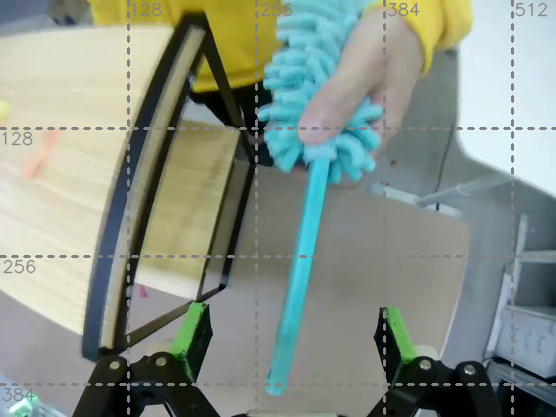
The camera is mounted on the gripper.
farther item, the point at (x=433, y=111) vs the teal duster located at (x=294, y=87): the point at (x=433, y=111)
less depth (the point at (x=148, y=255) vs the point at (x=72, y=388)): the point at (x=148, y=255)
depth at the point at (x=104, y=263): 6.5 in
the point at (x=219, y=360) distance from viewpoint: 19.1 in
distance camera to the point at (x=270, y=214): 19.5 in
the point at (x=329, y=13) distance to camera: 5.9 in
